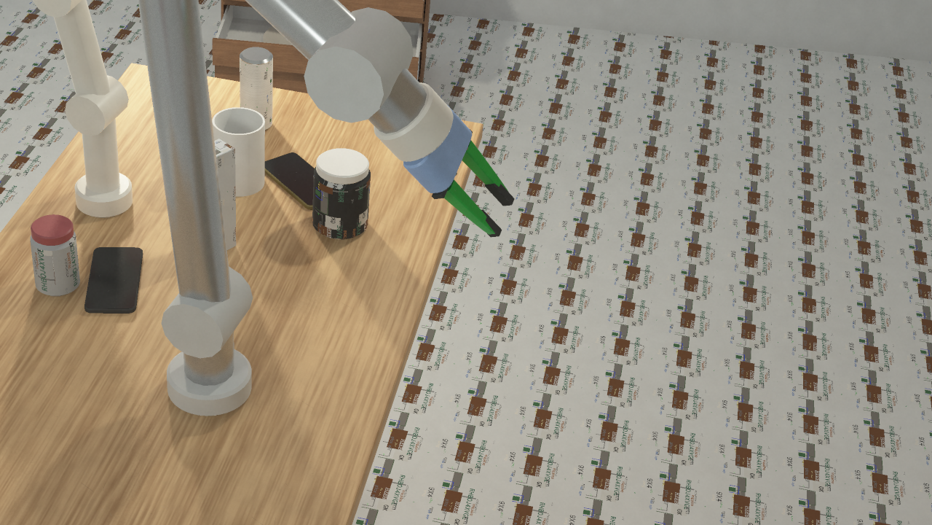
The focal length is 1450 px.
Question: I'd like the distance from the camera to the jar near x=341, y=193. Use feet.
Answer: 6.9 ft

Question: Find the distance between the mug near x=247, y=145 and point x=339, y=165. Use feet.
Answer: 0.5 ft

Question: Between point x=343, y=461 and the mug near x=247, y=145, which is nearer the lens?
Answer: point x=343, y=461

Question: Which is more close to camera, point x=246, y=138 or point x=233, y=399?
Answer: point x=233, y=399

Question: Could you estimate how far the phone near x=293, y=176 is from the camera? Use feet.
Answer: 7.5 ft

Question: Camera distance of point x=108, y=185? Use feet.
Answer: 7.0 ft

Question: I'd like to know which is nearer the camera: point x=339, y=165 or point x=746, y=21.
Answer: point x=339, y=165

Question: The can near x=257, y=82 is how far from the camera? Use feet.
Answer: 7.6 ft

